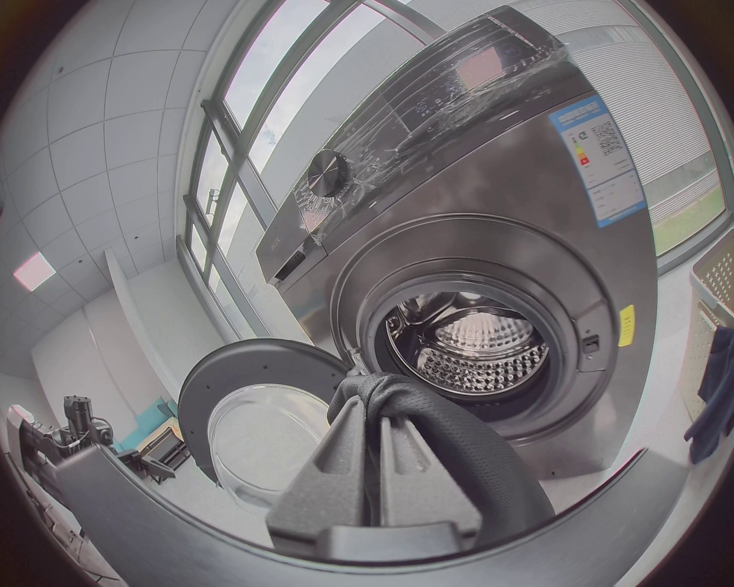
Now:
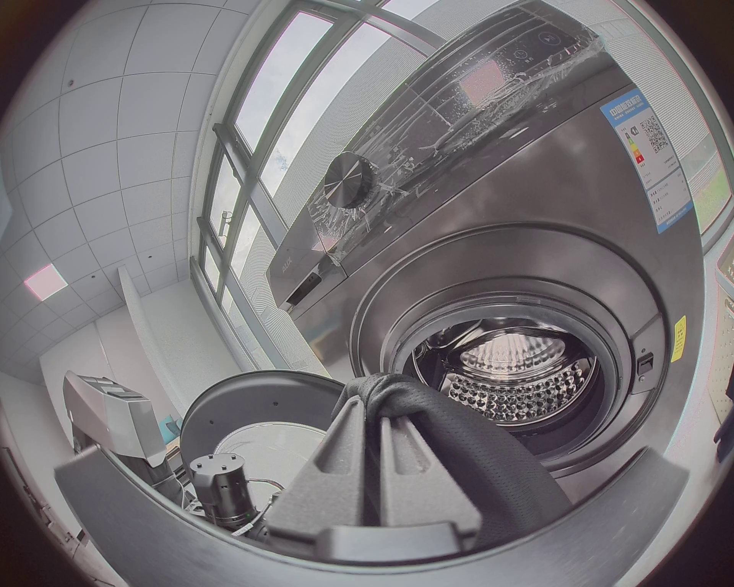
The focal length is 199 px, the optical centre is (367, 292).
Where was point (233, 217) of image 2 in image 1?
[220, 195]
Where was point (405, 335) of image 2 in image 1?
[375, 305]
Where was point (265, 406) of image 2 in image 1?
[256, 369]
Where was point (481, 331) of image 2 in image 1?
[453, 309]
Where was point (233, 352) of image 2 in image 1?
[221, 332]
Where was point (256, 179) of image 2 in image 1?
[244, 156]
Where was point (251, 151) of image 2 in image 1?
[240, 128]
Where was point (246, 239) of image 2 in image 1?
[233, 216]
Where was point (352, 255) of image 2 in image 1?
[331, 236]
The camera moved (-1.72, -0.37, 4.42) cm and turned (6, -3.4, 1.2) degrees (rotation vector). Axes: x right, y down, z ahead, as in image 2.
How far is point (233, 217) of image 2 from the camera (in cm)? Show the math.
In image 1: (220, 195)
Lens distortion: too large to triangulate
Depth ≈ 186.3 cm
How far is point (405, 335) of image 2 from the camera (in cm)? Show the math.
In image 1: (375, 305)
Lens distortion: small
Corrected for the turn = (375, 305) rotated by (-6, 3.4, -1.2) degrees = (388, 326)
Parallax in x = 388 - 405 = -17 px
Pixels from centre = 388 - 367 = 21 px
Depth = (focal length · move right - pixels from centre · move ahead) / parallax = (199 · (-1.72) - 21 · 4.42) / (-17) = (-342.28 - 92.82) / (-17) = -435.1 / (-17) = 25.6 cm
